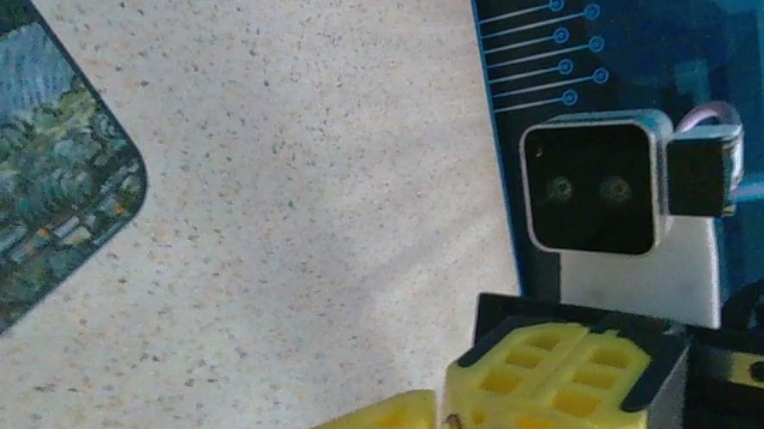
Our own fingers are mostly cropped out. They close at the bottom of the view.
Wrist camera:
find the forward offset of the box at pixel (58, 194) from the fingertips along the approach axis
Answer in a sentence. Ignoring sideways offset, the box at pixel (58, 194) is ahead of the fingertips along the gripper's axis by 4.5 centimeters.
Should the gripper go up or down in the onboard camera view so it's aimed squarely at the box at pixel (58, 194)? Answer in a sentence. Pointing the TCP at the box at pixel (58, 194) means moving it in the image up.
